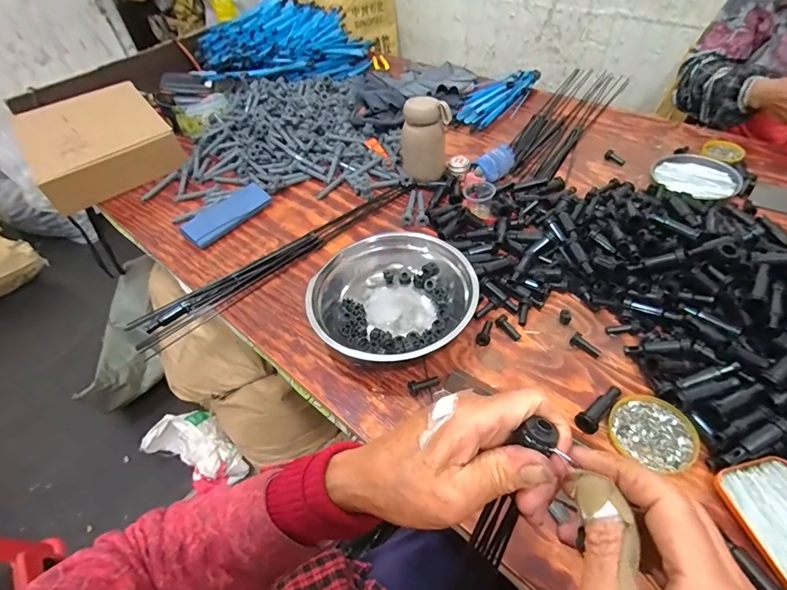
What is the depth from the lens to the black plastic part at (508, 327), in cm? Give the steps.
Edge pixels: (498, 316), (517, 341)
Real size across the view ≈ 4.2 cm
Apparent size = √((517 − 498)² + (341 − 316)²) = 31 px
Focal length ≈ 420 px
Distance from the camera = focal length × real size ÷ apparent size = 420 × 4.2 ÷ 31 = 56.9 cm
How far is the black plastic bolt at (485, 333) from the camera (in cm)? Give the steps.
Edge pixels: (487, 320), (482, 346)
Real size across the view ≈ 3.6 cm
Apparent size = √((487 − 482)² + (346 − 320)²) = 26 px
Distance from the camera = focal length × real size ÷ apparent size = 420 × 3.6 ÷ 26 = 58.2 cm
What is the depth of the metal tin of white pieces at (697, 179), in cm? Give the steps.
Edge pixels: (654, 164), (741, 190)
Real size across the view ≈ 16.1 cm
Apparent size = √((741 − 654)² + (190 − 164)²) = 91 px
Distance from the camera = focal length × real size ÷ apparent size = 420 × 16.1 ÷ 91 = 74.3 cm
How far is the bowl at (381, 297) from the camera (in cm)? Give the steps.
Edge pixels: (304, 297), (478, 297)
Real size across the view ≈ 23.8 cm
Apparent size = 478 − 304 = 174 px
Distance from the camera = focal length × real size ÷ apparent size = 420 × 23.8 ÷ 174 = 57.4 cm
